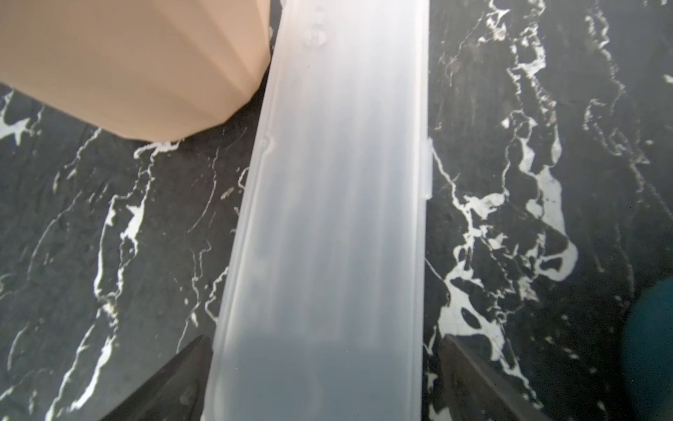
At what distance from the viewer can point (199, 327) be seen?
0.315ft

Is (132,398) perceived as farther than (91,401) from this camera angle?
No

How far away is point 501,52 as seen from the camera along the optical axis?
0.132 m

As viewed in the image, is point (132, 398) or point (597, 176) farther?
point (597, 176)

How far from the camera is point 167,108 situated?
0.091m

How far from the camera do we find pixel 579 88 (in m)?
0.127

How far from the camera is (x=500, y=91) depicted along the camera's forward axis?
12.6 centimetres

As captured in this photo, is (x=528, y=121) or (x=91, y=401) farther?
(x=528, y=121)

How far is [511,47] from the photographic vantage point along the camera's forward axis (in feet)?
0.435

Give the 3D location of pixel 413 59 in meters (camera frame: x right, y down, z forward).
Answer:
(0.047, -0.078, 0.128)

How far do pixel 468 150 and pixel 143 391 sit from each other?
15.4cm

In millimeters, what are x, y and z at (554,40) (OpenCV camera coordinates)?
(130, -91, 134)

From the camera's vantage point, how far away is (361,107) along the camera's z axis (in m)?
0.121

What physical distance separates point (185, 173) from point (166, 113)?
0.091 feet

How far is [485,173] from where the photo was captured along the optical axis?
115 mm

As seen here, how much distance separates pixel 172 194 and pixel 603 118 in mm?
220

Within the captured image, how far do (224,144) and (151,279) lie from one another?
0.065m
